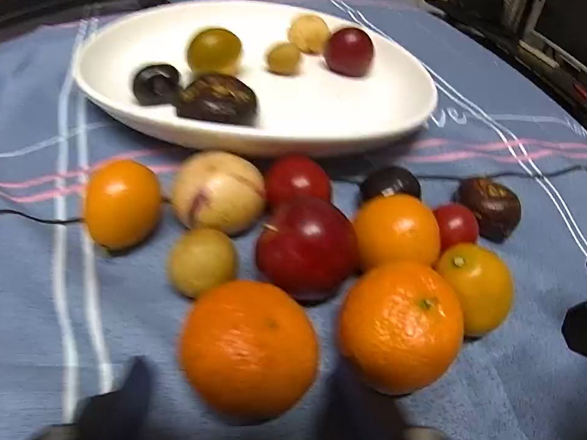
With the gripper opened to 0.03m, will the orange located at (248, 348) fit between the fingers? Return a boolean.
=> false
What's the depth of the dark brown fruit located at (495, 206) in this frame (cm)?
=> 16.6cm
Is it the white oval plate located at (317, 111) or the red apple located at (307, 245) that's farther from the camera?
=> the white oval plate
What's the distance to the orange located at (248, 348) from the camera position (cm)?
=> 10.2cm
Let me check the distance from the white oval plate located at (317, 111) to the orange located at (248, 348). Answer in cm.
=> 18.5cm
